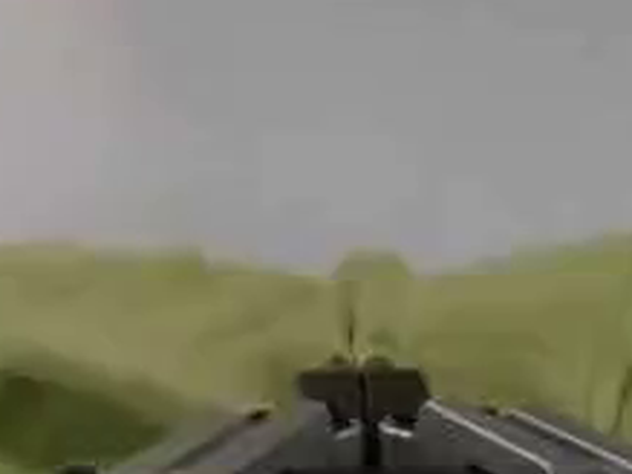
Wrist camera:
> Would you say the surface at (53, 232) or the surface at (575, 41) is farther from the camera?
The surface at (575, 41).
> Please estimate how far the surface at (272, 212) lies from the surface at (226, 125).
~3.2 inches.
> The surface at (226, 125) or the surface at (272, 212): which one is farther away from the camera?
The surface at (226, 125).
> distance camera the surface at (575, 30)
~19.4 inches.
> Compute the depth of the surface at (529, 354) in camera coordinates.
~11.8 inches.
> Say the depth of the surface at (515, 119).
~16.9 inches.
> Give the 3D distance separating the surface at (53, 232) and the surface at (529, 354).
~8.3 inches.
